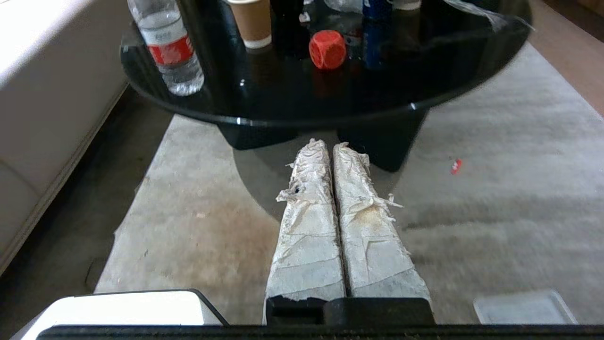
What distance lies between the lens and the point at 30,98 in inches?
29.52

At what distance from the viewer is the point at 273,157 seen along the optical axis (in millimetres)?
1018

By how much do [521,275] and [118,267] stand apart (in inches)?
39.82

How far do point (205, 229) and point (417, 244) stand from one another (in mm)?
577

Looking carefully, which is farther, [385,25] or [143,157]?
[143,157]

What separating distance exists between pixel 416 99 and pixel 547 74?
1.067 meters

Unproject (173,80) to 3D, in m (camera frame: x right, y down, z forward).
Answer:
(-0.218, -0.156, 0.512)

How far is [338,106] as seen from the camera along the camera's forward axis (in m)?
0.479

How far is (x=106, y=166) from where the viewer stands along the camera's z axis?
1071mm

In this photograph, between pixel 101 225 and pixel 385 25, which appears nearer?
pixel 385 25

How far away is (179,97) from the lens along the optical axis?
0.537 metres

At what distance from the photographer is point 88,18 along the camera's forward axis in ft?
3.102

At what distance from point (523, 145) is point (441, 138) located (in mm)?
241

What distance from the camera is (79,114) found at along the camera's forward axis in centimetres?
89.3

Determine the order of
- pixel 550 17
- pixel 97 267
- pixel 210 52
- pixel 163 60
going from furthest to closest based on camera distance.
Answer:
pixel 550 17 > pixel 97 267 > pixel 210 52 > pixel 163 60

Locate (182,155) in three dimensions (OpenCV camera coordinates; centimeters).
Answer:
(-42.4, -5.8, 107.0)

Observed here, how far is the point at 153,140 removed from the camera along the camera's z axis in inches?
44.90

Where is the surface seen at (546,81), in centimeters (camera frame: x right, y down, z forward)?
(92.6, -34.2, 113.1)

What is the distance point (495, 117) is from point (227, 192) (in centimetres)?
93.8

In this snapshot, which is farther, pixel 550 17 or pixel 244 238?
pixel 550 17

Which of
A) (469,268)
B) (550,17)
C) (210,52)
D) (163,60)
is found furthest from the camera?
(550,17)

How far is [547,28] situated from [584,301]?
1.306m

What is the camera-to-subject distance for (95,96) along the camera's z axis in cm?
95.9
